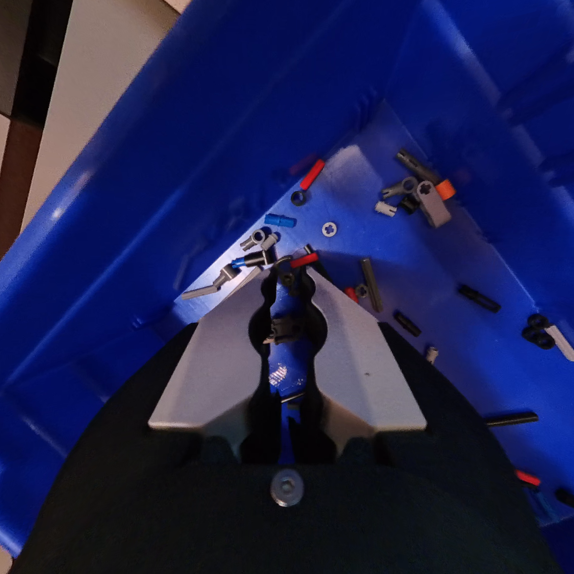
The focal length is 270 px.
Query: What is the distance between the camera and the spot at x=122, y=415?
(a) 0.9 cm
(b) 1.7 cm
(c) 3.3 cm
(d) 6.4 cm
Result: d
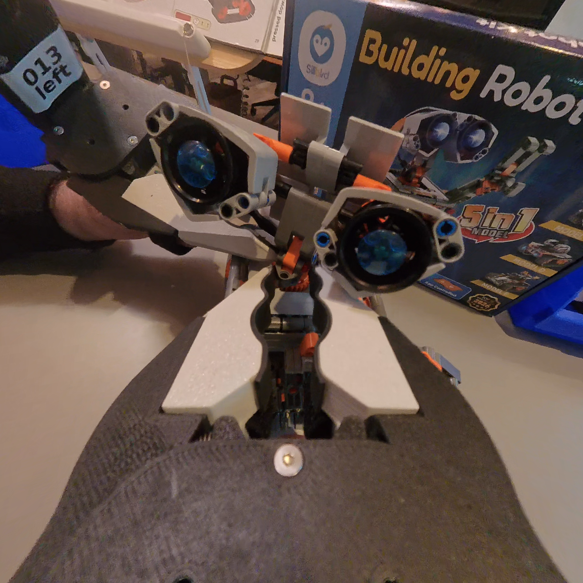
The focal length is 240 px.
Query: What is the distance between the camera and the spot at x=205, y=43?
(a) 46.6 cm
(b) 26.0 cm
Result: b
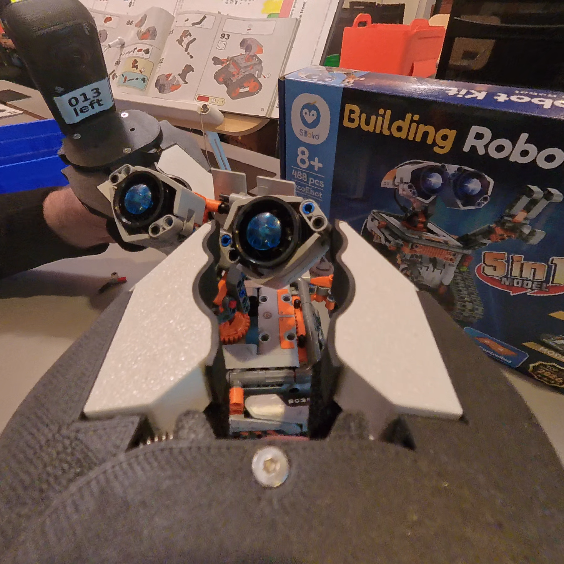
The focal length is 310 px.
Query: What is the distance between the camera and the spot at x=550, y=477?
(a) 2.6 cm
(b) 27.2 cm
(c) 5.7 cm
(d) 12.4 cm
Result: c
